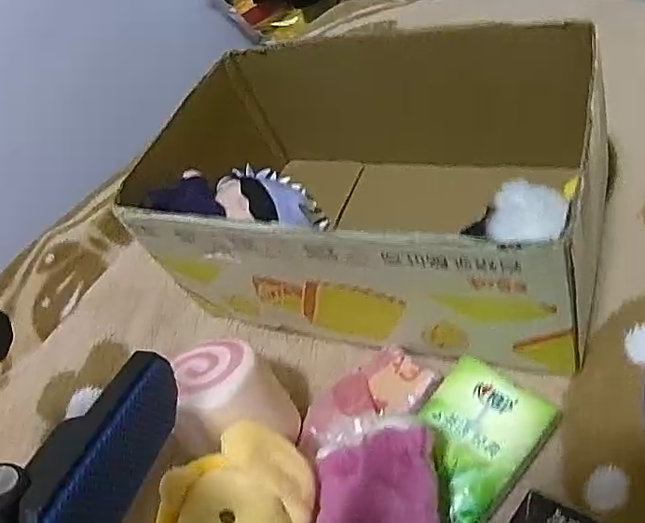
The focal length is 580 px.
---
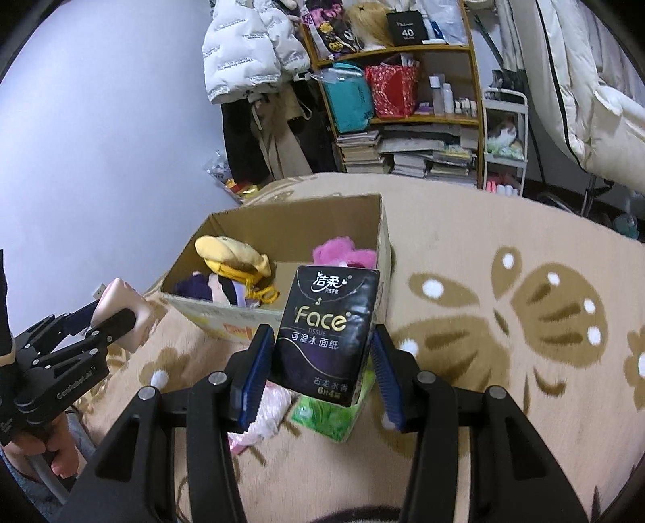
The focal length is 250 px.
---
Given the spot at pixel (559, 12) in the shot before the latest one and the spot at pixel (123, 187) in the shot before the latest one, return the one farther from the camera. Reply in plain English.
Of the spot at pixel (559, 12) in the shot before the latest one and the spot at pixel (123, 187) in the shot before the latest one, the one with the larger depth is the spot at pixel (559, 12) in the shot before the latest one.
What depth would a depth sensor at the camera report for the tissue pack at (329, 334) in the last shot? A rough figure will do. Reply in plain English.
Measured from the camera, the tissue pack at (329, 334) in the last shot is 0.11 metres away.
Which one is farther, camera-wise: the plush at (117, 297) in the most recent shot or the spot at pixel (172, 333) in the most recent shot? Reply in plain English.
Of the plush at (117, 297) in the most recent shot and the spot at pixel (172, 333) in the most recent shot, the more remote from the camera is the spot at pixel (172, 333) in the most recent shot.
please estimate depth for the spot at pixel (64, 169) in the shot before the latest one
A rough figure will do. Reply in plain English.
The estimated depth of the spot at pixel (64, 169) in the shot before the latest one from the camera is 1.25 metres.
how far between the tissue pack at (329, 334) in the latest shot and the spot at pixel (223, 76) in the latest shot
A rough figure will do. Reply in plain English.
As the crow flies, the tissue pack at (329, 334) in the latest shot to the spot at pixel (223, 76) in the latest shot is 0.99 metres.
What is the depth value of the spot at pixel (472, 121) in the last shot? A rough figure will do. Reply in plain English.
The spot at pixel (472, 121) in the last shot appears at a camera distance of 0.74 metres.
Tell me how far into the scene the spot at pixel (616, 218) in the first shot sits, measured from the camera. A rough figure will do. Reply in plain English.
The depth of the spot at pixel (616, 218) in the first shot is 0.31 metres.
